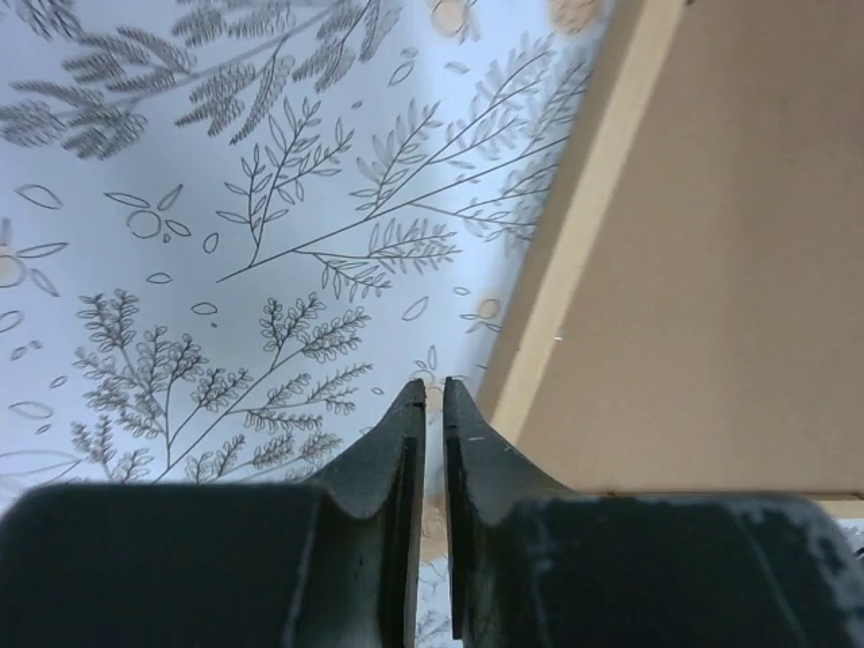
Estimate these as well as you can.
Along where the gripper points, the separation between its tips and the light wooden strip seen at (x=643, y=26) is ten centimetres.
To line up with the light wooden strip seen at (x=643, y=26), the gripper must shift right.
